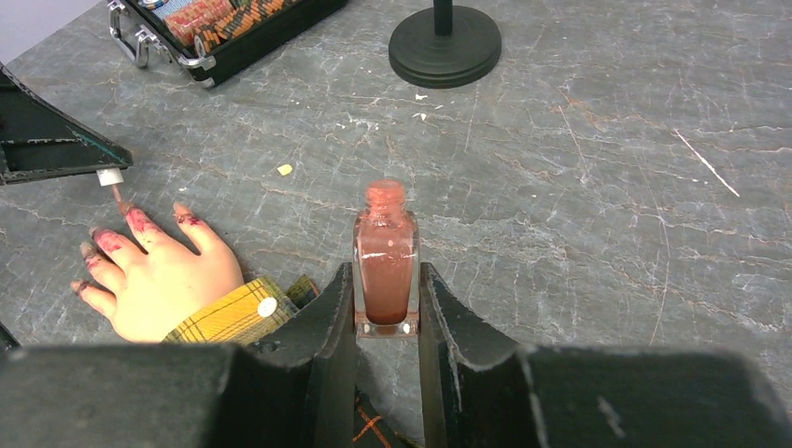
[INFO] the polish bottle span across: 0.8 in
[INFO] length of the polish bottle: 1.9 in
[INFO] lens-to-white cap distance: 12.9 in
